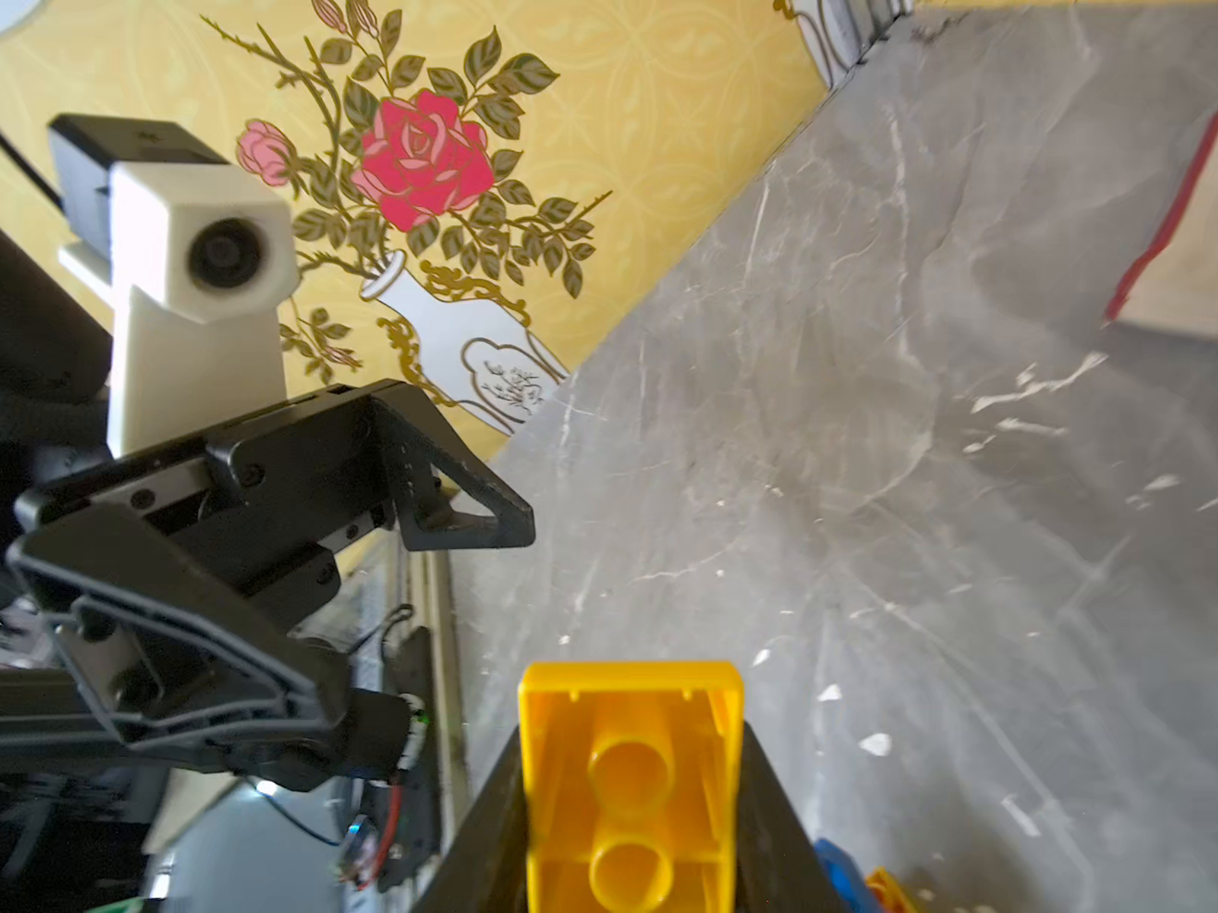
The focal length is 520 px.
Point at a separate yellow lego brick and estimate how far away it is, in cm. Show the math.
Pixel: (670, 787)
Edge pixels: (524, 787), (738, 787)
Apparent size = 738 - 524 = 214 px
Actual size ≈ 3.1 cm
Distance = focal length · actual size / apparent size = 520 · 3.1 / 214 = 7.5 cm
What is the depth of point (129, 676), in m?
0.130
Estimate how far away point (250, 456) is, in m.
0.150
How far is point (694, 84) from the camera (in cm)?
52.1
